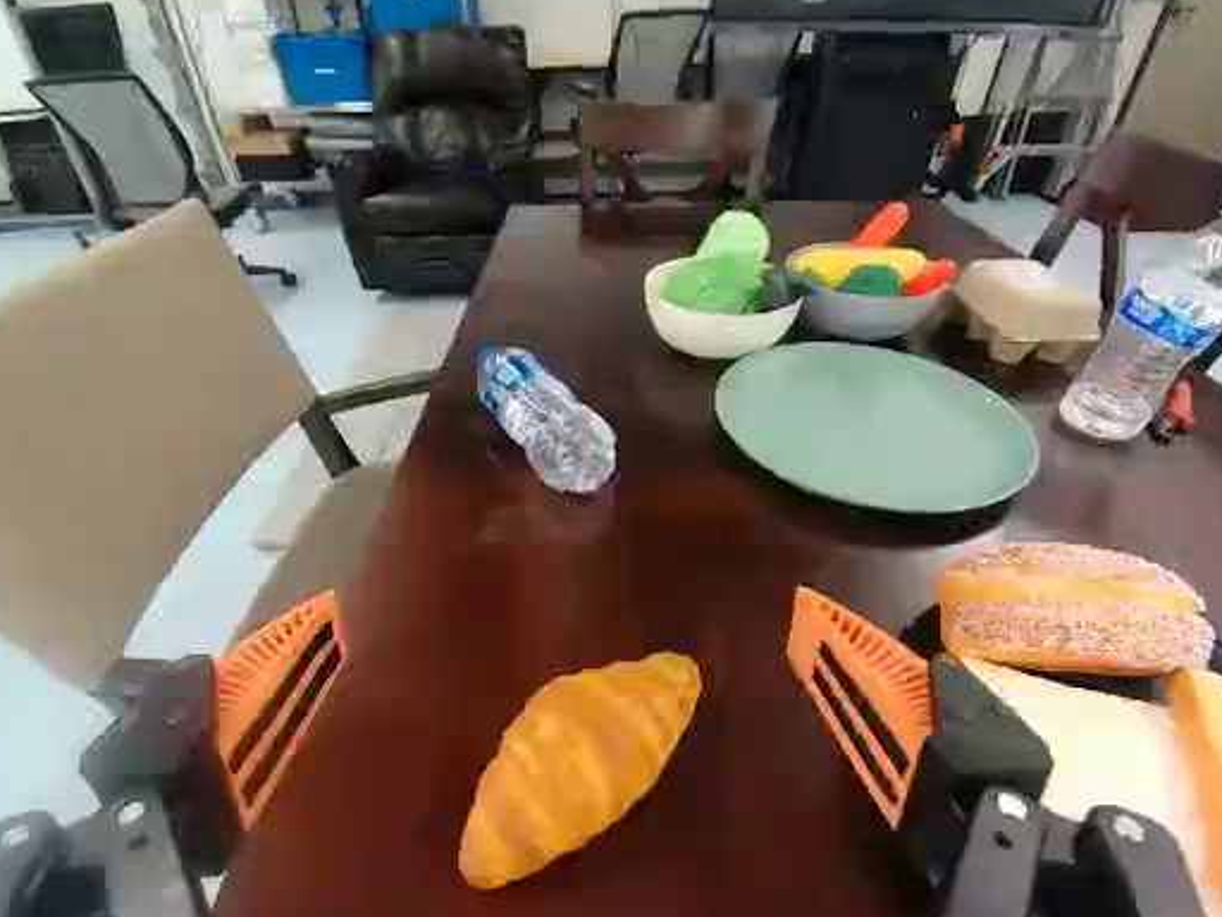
Straight-line distance, the green plate to the golden croissant? Round it.
=> 16 inches
Along its longest axis, how long is the golden croissant? Round it.
=> 6 inches
Do you think the standing bottle or the golden croissant is closer to the camera?
=> the golden croissant
How much distance separates the camera from the green plate? Round it.
=> 20 inches
Am I right that the golden croissant is wider than 6 inches? Return a boolean.
=> false
